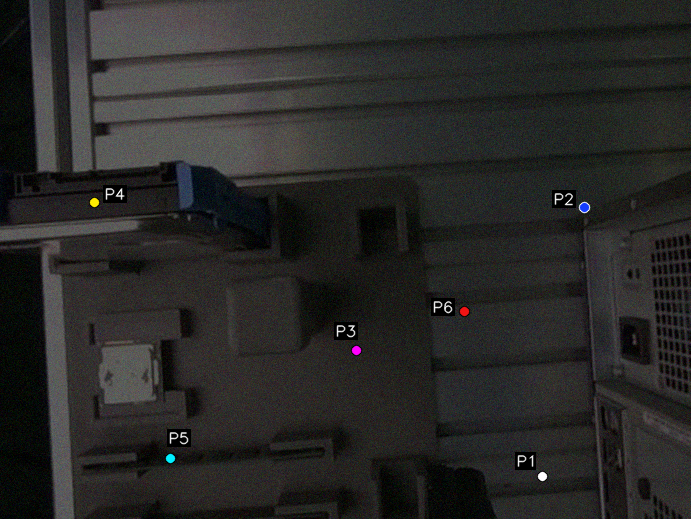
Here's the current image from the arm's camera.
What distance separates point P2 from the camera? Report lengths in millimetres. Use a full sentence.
From the viewpoint of this photo, point P2 is 362 mm away.
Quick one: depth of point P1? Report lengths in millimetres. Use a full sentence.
From the look of it, point P1 is 357 mm from the camera.
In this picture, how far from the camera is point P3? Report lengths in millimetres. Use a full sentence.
The range from the camera to point P3 is 363 mm.
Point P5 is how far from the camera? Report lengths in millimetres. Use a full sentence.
From the viewpoint of this photo, point P5 is 356 mm away.
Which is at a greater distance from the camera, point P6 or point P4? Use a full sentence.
Measured from the camera, the farther of point P6 and point P4 is point P6.
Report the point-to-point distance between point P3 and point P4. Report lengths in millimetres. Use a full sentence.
The Euclidean distance from point P3 to point P4 measures 184 mm.
